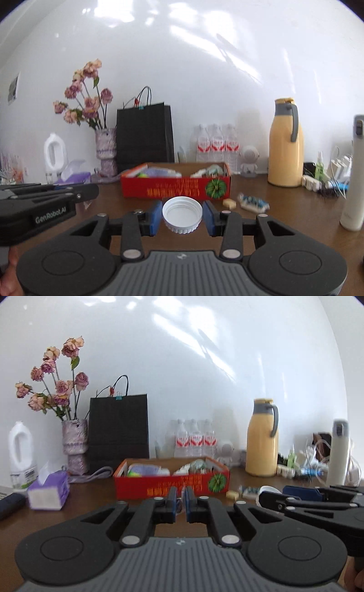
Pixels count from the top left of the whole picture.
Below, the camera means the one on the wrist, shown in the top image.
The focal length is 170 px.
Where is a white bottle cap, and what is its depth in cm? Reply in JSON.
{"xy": [182, 214], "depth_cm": 13.6}
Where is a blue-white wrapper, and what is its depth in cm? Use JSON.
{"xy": [252, 202], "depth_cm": 38.6}
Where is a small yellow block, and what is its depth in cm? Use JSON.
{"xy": [229, 203], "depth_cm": 40.6}
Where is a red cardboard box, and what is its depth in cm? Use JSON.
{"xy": [175, 188], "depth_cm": 46.6}
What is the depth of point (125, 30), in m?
0.734
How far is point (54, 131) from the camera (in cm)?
95.9
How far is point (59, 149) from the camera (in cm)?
55.8
